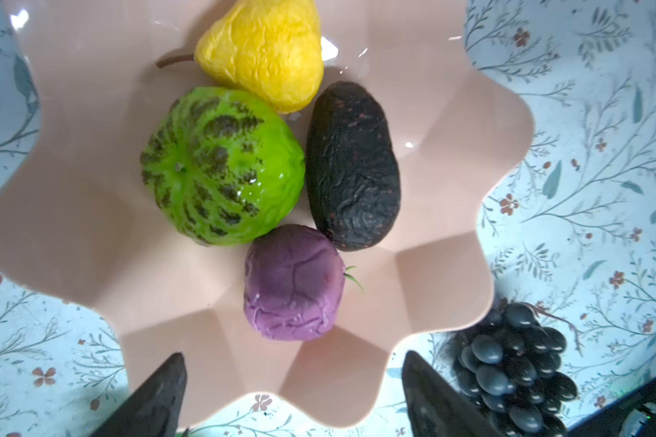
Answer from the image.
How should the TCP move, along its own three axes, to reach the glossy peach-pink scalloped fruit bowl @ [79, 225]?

I'd say 97 millimeters left, 30 millimeters up and 47 millimeters forward.

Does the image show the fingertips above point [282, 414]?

Yes.

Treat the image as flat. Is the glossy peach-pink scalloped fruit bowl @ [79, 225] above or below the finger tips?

In the image, the glossy peach-pink scalloped fruit bowl @ [79, 225] is above the finger tips.

